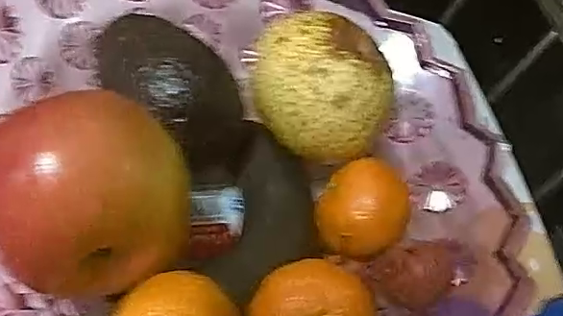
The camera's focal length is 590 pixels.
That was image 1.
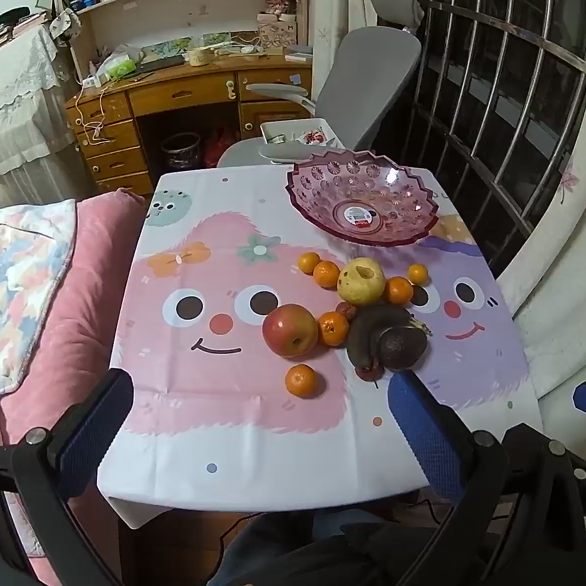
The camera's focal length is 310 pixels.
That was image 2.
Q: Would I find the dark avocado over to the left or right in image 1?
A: left
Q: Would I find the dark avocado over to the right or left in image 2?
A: right
